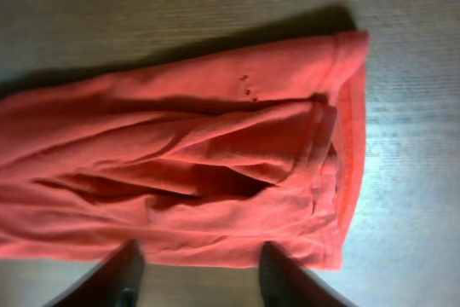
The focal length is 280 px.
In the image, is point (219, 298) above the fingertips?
No.
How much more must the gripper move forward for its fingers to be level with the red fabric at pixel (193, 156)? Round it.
8 centimetres.
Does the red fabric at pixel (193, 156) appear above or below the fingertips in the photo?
Above.
